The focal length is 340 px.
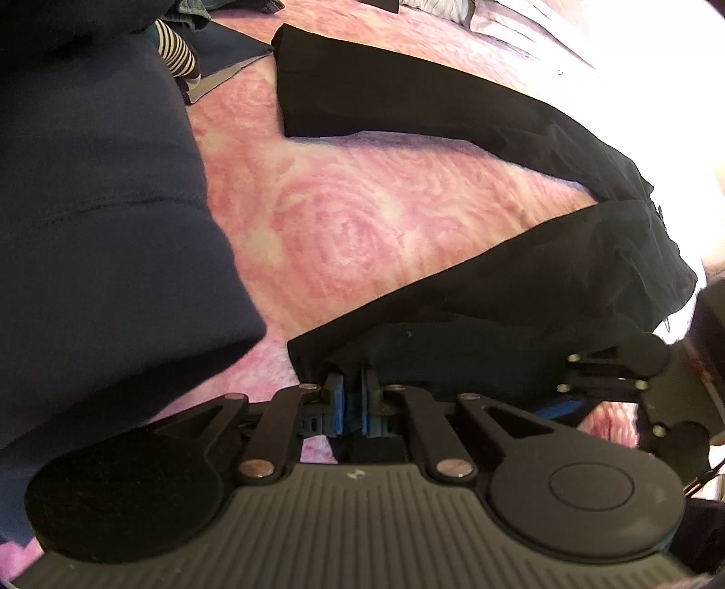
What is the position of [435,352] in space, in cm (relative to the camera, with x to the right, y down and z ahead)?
(4.9, 3.2, 20.7)

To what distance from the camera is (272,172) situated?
22.5 centimetres

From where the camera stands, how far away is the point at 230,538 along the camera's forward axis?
4.2 cm

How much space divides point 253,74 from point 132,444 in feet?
1.068

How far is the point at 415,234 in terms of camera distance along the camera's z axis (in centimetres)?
25.4

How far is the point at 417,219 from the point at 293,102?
0.149 m

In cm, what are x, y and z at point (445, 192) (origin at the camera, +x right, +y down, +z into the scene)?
(8.0, -9.9, 29.0)

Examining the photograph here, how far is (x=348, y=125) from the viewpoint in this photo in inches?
10.46

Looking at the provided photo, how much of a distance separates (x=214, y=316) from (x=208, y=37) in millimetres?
342

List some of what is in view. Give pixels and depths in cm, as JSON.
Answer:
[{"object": "pink rose blanket", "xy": [345, 218], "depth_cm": 23.3}]

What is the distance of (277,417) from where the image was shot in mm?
85

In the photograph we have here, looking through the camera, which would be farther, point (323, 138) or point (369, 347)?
point (323, 138)

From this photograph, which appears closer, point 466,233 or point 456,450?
point 456,450

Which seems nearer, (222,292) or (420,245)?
(222,292)

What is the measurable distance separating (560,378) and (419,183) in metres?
0.204

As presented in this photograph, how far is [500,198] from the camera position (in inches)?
12.84

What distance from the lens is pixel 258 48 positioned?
0.275 m

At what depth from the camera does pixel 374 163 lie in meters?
0.268
